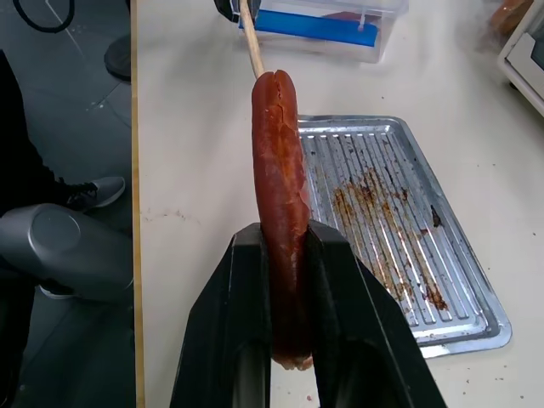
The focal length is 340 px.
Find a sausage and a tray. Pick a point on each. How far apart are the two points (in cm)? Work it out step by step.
Sausage: pixel (280, 212), depth ≈ 8.5 cm
Tray: pixel (400, 229), depth ≈ 26.5 cm
Difference in the image plane ≈ 10.5 cm
Depth difference = 26.5 - 8.5 = 18.0 cm
Total distance = sqrt(difference in the image plane^2 + depth difference^2) = sqrt(10.5^2 + 18.0^2) = 20.8 cm
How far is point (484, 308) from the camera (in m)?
0.231
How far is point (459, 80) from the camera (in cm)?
36.8
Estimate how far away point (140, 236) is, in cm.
25.5
